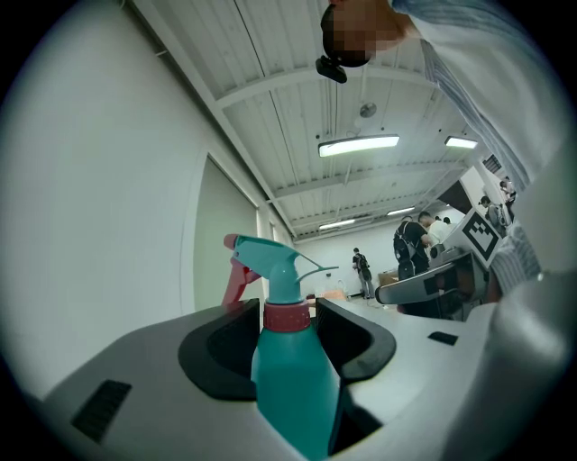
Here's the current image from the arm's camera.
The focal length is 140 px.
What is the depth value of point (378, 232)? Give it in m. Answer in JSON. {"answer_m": 4.63}
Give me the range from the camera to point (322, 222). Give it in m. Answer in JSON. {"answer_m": 4.39}
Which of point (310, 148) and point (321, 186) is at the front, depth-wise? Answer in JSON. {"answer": "point (310, 148)"}
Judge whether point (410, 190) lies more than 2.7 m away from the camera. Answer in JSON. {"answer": true}
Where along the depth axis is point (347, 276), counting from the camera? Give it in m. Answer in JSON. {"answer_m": 4.49}
